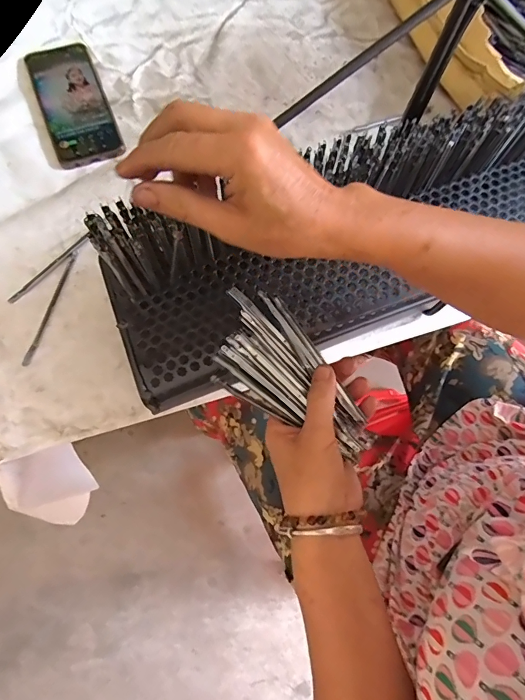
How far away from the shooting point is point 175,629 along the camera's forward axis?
34.26 inches

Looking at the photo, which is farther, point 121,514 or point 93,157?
point 121,514

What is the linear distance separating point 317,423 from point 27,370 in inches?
11.53

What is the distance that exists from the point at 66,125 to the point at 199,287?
11.69 inches

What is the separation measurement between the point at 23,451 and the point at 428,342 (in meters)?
0.471

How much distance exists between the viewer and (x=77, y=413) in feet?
1.285

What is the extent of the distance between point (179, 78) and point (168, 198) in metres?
0.384

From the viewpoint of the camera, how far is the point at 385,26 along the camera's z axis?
56.2 cm

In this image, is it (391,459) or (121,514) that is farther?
(121,514)

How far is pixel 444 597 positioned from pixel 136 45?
671 mm

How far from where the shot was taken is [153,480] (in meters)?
0.945

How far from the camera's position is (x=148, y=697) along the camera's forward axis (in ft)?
2.749

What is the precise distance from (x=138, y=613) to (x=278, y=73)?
1041mm

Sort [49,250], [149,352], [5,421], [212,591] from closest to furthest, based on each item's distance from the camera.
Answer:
[149,352] → [5,421] → [49,250] → [212,591]

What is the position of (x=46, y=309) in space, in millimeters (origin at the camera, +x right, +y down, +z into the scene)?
(-222, -41, 419)

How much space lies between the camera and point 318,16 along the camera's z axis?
1.837ft

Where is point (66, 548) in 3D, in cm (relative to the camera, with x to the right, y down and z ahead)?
(-42.9, 43.4, 89.2)

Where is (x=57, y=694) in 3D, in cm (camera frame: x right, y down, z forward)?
(-41.5, 69.9, 82.8)

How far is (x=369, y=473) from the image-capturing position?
1.465 ft

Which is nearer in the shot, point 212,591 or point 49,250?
point 49,250

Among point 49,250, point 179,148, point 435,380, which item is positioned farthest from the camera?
point 435,380

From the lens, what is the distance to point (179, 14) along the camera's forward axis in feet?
1.742

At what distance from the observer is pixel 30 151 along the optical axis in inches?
18.50
